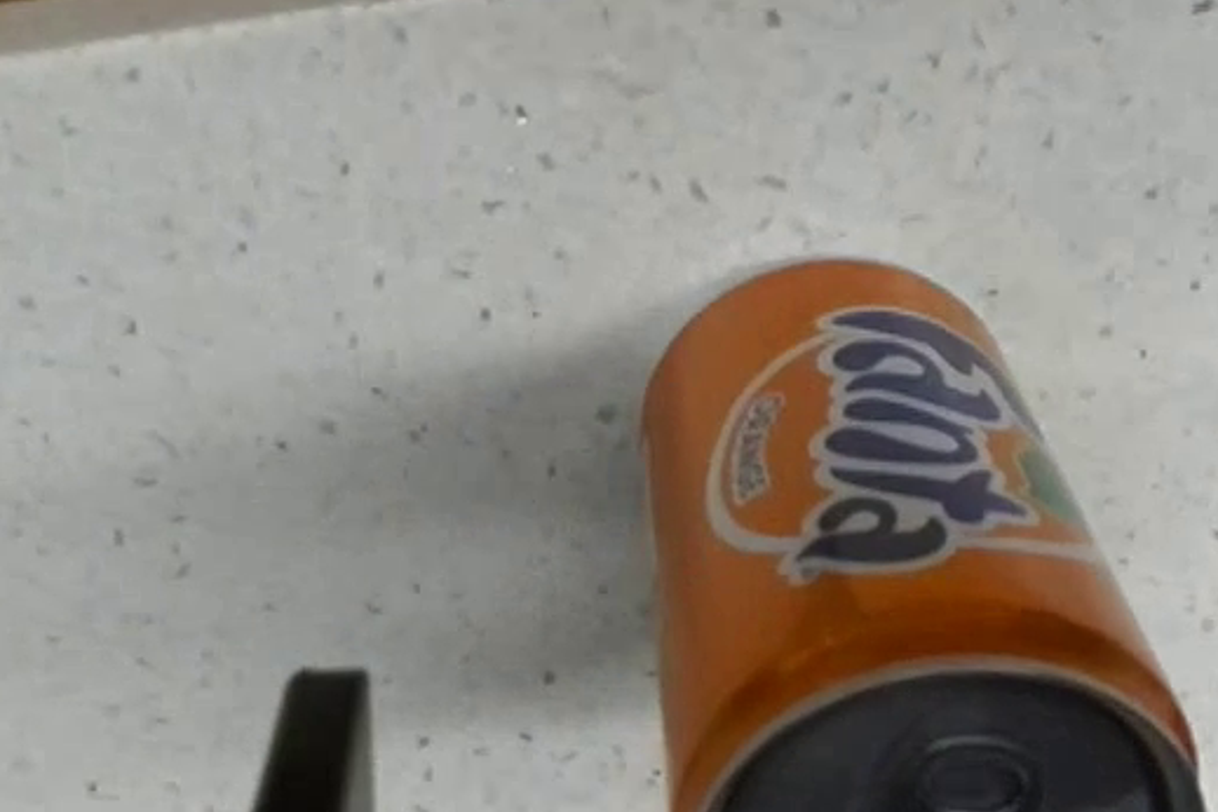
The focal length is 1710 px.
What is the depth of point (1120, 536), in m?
0.279
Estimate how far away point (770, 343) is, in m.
0.232
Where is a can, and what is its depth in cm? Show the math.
Location: (937, 799)
Opposite edges: (662, 689), (1128, 611)
Size in pixels = √((1128 - 662)² + (689 - 611)²) = 472 px
True size ≈ 5.1 cm
Depth = focal length × true size / size in pixels = 1710 × 5.1 / 472 = 18.5 cm
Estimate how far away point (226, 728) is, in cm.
30.4
